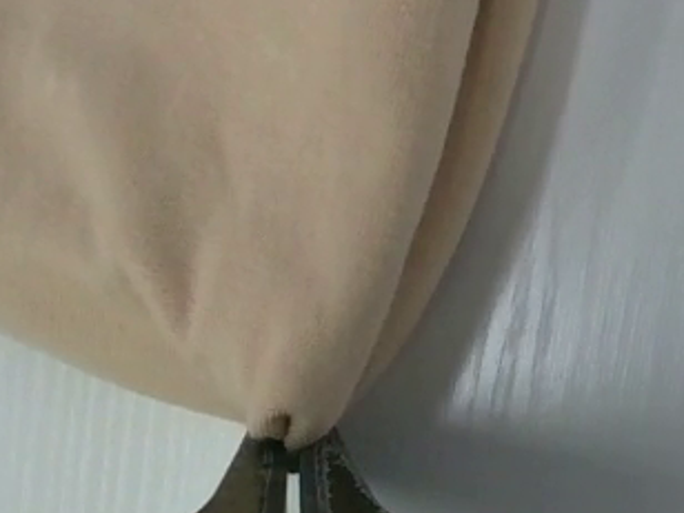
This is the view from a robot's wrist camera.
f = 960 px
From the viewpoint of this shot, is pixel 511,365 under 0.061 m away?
nope

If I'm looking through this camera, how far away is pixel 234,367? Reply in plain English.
It's roughly 0.145 m from the lens.

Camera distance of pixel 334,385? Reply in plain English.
About 0.137 m.

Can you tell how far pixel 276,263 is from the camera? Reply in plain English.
It's about 0.140 m away.

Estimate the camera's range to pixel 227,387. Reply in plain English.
Maybe 0.148 m.

